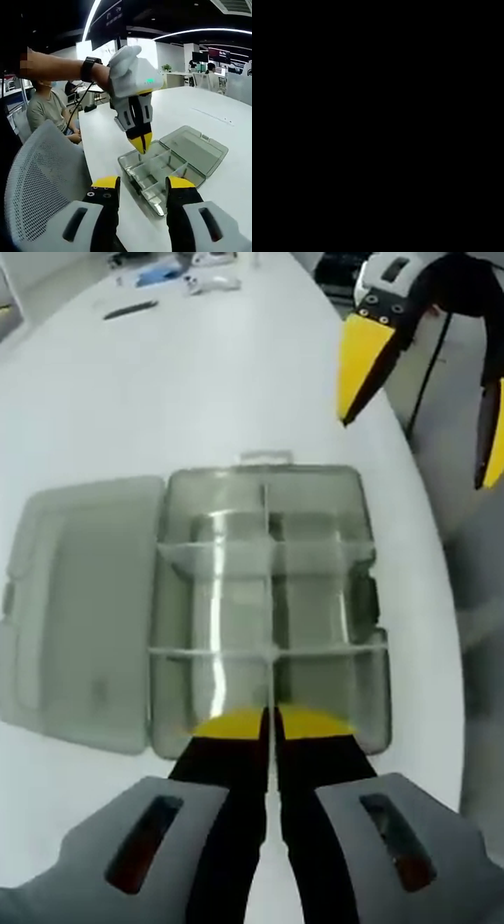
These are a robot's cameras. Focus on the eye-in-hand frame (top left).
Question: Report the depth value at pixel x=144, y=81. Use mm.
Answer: 137mm or so.

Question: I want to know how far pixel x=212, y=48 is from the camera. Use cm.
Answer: About 166.3cm.

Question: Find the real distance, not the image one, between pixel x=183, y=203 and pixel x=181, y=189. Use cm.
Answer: They're about 1.8cm apart.

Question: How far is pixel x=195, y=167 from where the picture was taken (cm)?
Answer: 18.1cm or so.

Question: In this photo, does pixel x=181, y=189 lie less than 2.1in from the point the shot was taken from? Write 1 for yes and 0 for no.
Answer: 0

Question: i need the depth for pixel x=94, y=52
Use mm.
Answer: Close to 3525mm.

